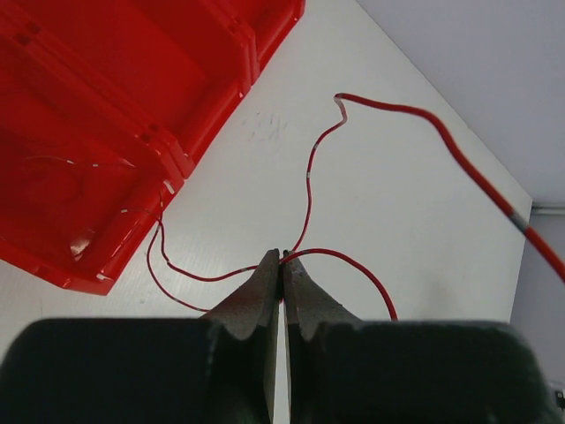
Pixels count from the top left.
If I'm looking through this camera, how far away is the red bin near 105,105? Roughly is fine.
About 24 cm.

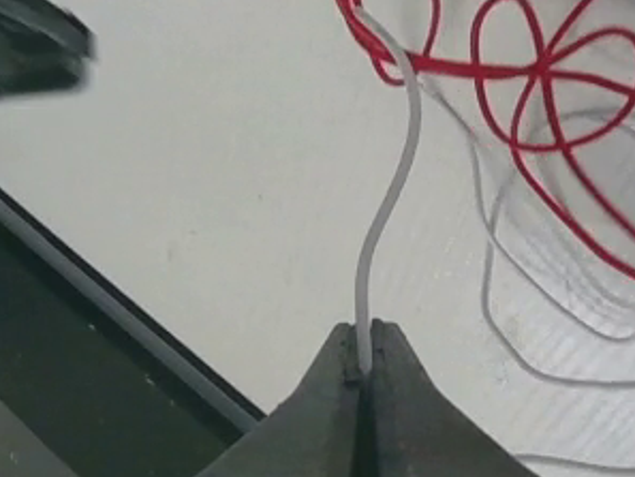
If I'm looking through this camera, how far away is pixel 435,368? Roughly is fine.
About 27 cm.

